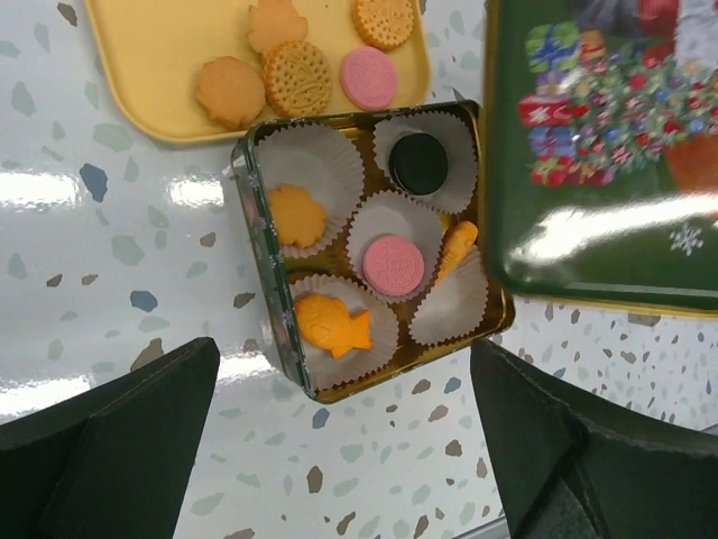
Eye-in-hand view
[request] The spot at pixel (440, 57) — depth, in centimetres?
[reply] Looks like 35 cm.
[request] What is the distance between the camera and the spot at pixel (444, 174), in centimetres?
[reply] I'd estimate 34 cm.
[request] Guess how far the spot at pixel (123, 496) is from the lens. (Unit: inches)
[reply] 4 in or so.
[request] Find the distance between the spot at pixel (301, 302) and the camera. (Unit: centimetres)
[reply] The camera is 29 cm from the spot at pixel (301, 302).
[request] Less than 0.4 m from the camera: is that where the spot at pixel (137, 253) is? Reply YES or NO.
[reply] YES.
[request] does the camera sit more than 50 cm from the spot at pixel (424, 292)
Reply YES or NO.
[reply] NO.
